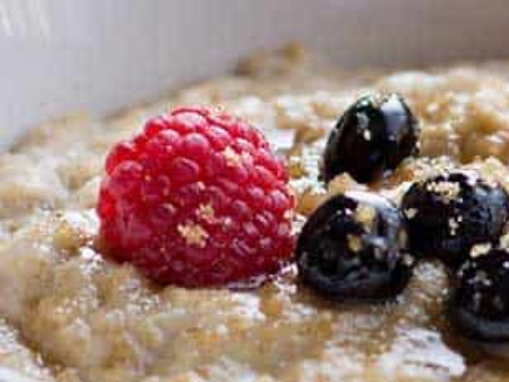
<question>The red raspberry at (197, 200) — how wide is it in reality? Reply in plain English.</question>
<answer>The red raspberry at (197, 200): about 20mm.</answer>
